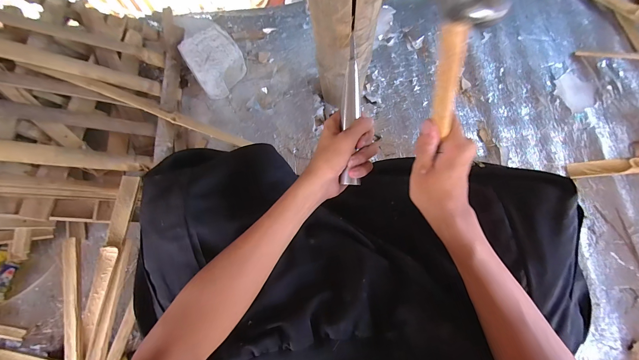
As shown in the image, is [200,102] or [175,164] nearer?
[175,164]

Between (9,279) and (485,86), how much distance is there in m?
1.075

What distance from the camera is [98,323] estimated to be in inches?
18.54

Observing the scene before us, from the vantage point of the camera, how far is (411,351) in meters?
0.388

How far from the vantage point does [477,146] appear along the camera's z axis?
2.101 ft

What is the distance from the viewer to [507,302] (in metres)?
0.327

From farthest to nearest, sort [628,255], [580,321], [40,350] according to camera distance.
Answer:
[628,255] > [40,350] > [580,321]

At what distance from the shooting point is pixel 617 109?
63.7cm

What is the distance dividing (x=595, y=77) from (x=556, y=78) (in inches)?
3.87

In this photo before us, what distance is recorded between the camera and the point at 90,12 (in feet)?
2.020

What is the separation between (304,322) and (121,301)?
0.361 meters

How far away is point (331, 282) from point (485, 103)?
57.1 centimetres

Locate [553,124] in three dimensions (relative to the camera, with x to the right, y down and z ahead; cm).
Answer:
(53.5, -12.8, 63.4)

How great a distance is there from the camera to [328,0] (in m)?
0.339

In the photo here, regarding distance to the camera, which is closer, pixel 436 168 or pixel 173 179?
pixel 436 168

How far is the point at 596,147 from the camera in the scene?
612 mm

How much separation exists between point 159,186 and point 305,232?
220 mm

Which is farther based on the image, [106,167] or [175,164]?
[106,167]

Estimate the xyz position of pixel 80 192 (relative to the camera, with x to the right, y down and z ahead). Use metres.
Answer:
(-0.437, 0.024, 0.506)

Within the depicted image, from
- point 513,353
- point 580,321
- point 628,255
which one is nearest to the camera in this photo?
point 513,353

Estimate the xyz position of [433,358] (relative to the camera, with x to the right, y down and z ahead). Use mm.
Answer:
(157, 246, 382)

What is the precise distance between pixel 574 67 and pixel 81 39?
1118 millimetres

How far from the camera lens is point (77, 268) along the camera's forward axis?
0.483 metres
